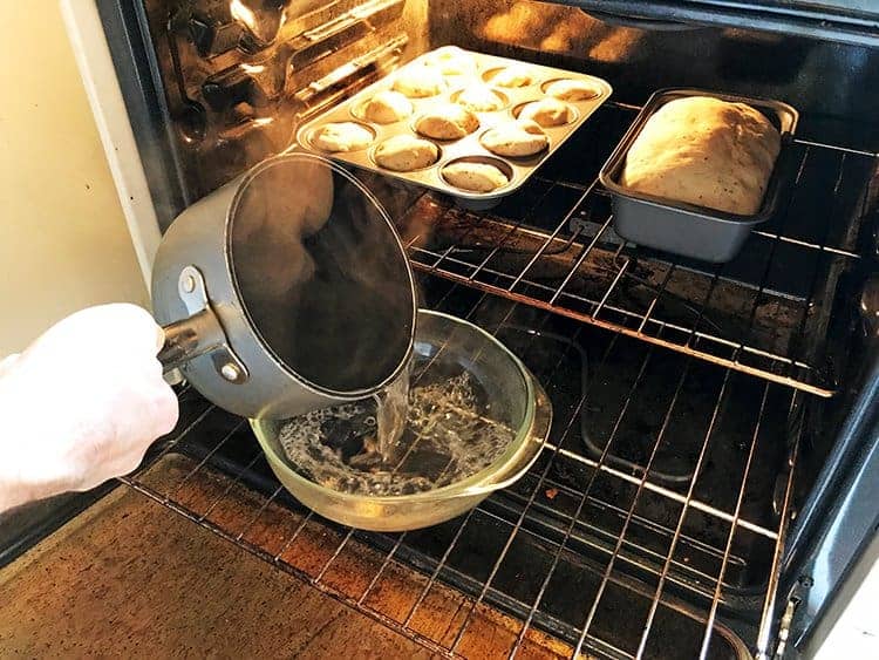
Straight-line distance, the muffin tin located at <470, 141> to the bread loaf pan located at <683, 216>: 233 millimetres.
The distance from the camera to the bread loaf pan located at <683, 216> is 911 millimetres.
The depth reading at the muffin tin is 1048 millimetres.
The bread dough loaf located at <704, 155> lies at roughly 936 millimetres from the camera.
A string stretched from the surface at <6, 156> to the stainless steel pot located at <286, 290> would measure 229 millimetres.
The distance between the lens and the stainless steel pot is 857 millimetres.
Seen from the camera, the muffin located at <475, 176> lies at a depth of 991 millimetres.
